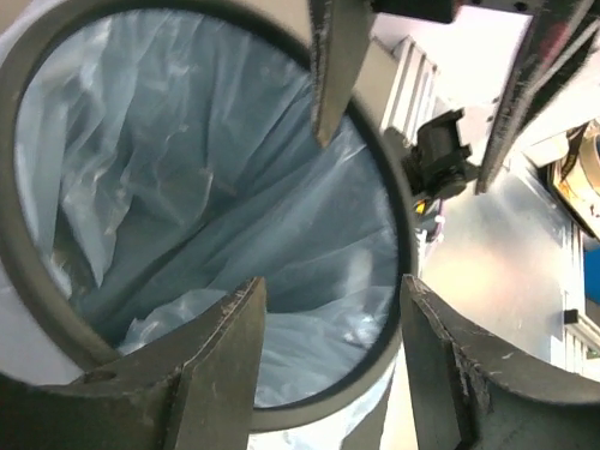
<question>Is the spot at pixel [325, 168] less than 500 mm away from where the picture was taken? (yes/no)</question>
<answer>Yes</answer>
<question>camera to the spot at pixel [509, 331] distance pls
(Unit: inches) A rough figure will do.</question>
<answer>About 28 in</answer>
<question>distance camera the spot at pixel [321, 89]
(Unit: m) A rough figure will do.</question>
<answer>About 0.20 m</answer>
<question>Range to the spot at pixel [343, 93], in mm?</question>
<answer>About 220 mm</answer>
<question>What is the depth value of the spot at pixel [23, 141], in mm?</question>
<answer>About 160 mm</answer>
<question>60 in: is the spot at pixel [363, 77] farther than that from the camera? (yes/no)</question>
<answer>No</answer>
